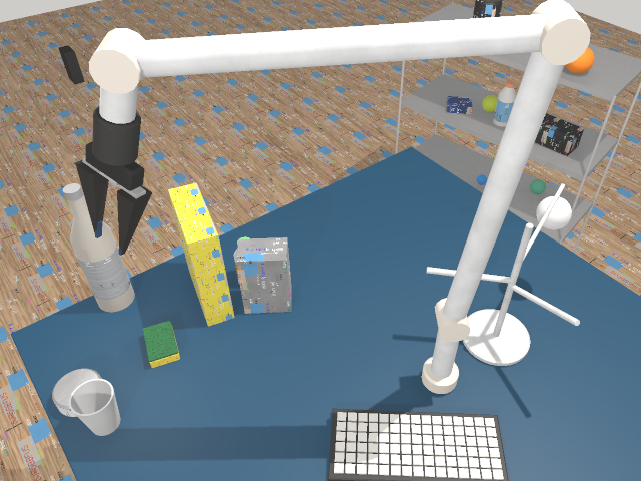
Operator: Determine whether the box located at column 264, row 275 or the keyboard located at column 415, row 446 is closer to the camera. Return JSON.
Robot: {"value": "keyboard"}
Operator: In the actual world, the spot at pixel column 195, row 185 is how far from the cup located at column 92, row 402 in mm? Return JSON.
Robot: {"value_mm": 443}
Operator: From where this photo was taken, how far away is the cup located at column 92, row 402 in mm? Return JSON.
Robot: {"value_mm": 1019}
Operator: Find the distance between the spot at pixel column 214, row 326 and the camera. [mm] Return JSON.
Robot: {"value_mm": 1185}
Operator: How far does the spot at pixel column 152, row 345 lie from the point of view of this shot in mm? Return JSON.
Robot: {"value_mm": 1121}
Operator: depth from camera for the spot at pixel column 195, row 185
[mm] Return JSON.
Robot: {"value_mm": 1146}
